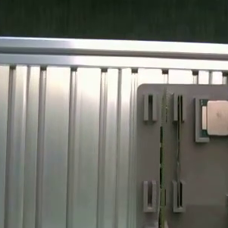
The spot at pixel <45, 110> is further than the spot at pixel <154, 207> by how much? Measure in centimeters. Say it as you would aloud.
Answer: Five centimetres.
what's the gap in depth from the spot at pixel <23, 219> to the spot at pixel <176, 12>
Measure in centimeters. Say it as you would aloud.
Answer: Eighty-nine centimetres.
Depth comparison between the spot at pixel <210, 90> and the spot at pixel <104, 9>: which is farther?
Answer: The spot at pixel <104, 9>.
